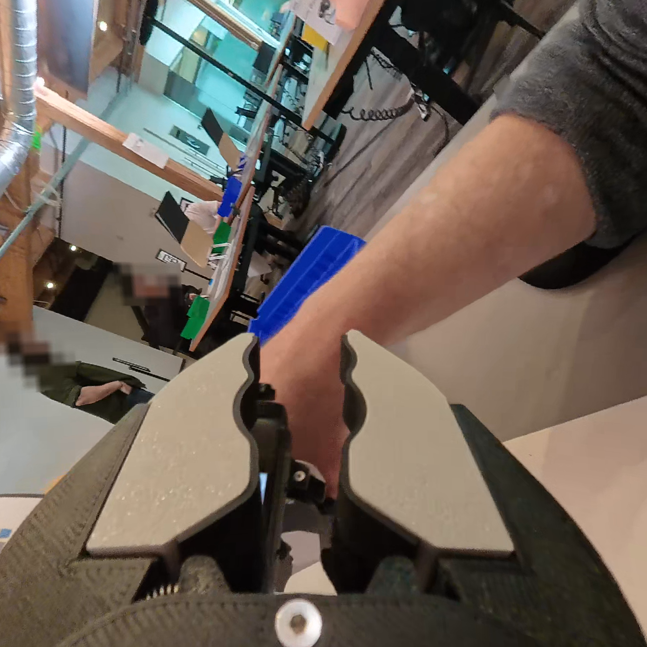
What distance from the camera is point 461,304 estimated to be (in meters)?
0.255

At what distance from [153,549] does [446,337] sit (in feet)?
1.308

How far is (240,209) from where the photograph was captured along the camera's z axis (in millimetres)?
3154

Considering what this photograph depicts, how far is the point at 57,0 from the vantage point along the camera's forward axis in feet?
11.608

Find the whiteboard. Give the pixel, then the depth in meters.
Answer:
[636, 501], 0.223 meters

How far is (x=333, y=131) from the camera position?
422.1cm

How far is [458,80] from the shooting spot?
7.618ft

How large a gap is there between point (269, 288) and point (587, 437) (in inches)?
165.12

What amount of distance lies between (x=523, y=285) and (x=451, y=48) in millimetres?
2306

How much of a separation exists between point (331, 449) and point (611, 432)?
0.185 metres

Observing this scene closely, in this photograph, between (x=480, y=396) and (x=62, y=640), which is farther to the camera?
(x=480, y=396)

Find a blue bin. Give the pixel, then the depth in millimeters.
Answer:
(307, 279), 674 millimeters

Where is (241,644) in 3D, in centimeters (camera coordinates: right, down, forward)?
(-1.0, 4.0, 4.2)

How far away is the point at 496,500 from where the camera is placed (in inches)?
2.69

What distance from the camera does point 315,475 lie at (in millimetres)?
199

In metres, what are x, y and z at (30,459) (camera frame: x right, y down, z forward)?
(-3.095, 1.445, 3.611)

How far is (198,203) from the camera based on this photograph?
3788 mm
